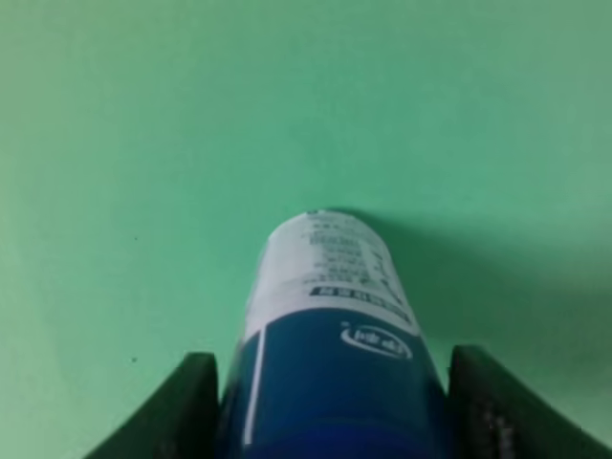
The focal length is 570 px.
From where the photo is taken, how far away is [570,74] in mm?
199

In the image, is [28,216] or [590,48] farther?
[28,216]

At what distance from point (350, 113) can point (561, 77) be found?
7.3 centimetres

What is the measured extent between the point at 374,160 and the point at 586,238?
0.268 ft

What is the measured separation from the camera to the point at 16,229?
0.740 feet

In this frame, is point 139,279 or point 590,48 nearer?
point 590,48

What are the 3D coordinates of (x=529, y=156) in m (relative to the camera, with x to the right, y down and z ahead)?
(0.080, -0.027, 0.206)

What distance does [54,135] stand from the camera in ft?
0.71

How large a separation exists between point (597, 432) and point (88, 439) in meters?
0.09

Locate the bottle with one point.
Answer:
(335, 326)

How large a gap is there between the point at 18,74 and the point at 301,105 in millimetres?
104

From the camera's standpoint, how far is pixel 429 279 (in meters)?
0.22

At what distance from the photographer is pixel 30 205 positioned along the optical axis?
0.22 meters

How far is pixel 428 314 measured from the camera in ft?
0.72

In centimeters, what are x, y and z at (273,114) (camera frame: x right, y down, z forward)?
(-1.1, -4.3, 20.9)

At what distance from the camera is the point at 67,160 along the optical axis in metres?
0.22

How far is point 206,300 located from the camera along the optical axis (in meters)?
0.23
